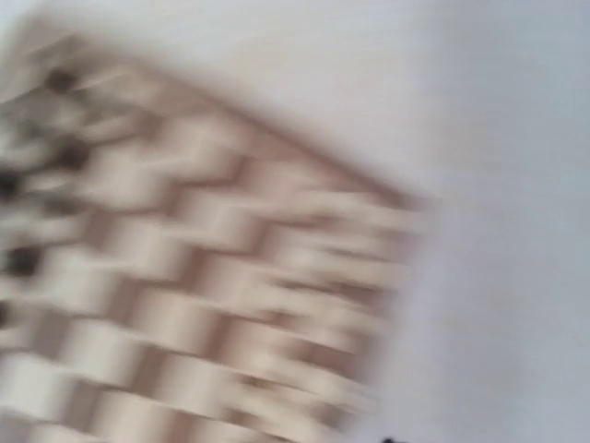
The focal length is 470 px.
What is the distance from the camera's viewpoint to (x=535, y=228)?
408 millimetres

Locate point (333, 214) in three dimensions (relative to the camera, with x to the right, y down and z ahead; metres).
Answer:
(0.028, -0.005, 0.305)

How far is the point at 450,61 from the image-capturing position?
0.384m

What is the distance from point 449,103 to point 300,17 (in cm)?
14.5

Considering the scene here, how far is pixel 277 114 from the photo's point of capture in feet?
1.061

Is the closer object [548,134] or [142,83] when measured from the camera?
[142,83]

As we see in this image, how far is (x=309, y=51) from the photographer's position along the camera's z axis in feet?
1.101

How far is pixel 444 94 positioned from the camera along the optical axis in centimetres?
37.9

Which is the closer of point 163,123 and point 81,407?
point 81,407

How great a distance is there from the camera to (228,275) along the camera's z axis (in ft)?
0.907

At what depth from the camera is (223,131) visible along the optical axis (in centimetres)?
28.2

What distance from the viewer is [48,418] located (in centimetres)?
23.1

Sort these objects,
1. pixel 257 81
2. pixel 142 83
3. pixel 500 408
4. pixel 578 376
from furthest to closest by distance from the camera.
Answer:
pixel 578 376 → pixel 500 408 → pixel 257 81 → pixel 142 83

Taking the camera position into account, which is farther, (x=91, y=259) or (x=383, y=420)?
(x=383, y=420)

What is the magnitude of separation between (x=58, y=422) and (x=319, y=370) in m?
0.159

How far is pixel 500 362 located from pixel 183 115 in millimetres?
325

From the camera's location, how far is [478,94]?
15.51 inches

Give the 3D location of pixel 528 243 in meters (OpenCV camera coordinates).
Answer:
(0.218, 0.020, 0.403)

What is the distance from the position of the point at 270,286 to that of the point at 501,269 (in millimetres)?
222

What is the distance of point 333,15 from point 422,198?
0.159m

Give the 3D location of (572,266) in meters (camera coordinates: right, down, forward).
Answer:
(0.279, 0.044, 0.424)

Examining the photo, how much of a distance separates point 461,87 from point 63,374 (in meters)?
0.370

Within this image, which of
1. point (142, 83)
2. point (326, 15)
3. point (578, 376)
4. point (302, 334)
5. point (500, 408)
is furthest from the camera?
point (578, 376)
